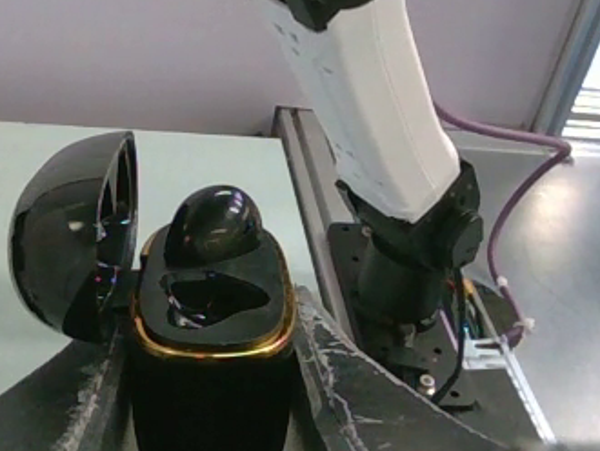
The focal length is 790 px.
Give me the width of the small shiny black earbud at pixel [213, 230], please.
~0.6 inches

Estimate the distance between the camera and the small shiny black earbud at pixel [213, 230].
~4.8 inches

